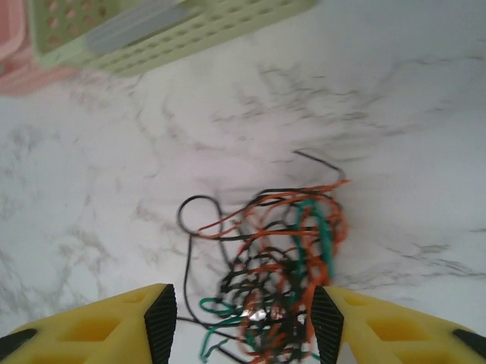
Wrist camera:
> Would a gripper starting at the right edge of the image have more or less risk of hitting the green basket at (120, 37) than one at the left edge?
Less
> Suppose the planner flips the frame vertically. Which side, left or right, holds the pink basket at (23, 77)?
Left
